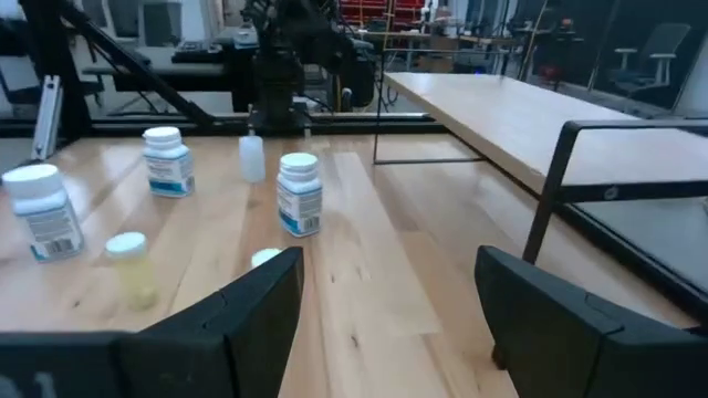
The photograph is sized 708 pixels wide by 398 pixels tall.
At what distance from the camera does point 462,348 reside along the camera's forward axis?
0.281 meters

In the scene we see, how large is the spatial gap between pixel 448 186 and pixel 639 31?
13.280 ft

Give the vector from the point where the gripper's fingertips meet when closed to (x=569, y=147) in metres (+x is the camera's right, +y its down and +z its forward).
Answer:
(0.099, -0.047, 0.077)

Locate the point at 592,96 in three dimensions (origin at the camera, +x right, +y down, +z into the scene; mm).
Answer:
(2398, -1076, 3658)

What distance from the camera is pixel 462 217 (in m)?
0.459

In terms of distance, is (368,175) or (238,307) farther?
(368,175)

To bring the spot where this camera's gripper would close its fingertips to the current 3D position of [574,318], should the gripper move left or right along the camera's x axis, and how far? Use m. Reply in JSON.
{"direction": "right", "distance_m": 0.029}

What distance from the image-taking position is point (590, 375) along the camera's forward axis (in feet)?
0.202

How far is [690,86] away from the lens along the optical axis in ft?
10.187

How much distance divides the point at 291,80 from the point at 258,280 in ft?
2.115

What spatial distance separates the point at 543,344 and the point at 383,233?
34.3cm

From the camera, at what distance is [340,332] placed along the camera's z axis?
0.948 feet

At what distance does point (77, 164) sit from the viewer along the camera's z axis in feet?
1.799

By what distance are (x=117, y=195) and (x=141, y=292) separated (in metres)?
0.231

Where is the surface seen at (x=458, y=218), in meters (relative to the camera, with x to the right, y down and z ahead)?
(0.126, 0.022, 0.455)

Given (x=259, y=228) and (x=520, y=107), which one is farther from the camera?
(x=259, y=228)

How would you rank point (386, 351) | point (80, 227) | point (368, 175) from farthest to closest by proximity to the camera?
point (368, 175) > point (80, 227) > point (386, 351)

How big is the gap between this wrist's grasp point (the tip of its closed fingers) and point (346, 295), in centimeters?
22.8

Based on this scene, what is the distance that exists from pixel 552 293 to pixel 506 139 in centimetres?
21.6

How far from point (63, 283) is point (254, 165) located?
0.856 feet

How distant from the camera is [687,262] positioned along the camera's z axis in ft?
1.258

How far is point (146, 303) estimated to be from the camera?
11.92 inches

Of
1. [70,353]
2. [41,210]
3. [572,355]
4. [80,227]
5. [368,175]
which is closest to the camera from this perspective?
[70,353]

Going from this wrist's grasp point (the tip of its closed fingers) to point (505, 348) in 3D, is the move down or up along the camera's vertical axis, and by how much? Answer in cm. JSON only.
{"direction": "down", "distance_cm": 1.9}

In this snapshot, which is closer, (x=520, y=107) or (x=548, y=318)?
(x=548, y=318)

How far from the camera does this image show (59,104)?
0.616m

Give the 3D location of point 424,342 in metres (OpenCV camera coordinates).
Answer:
(0.052, 0.112, 0.284)
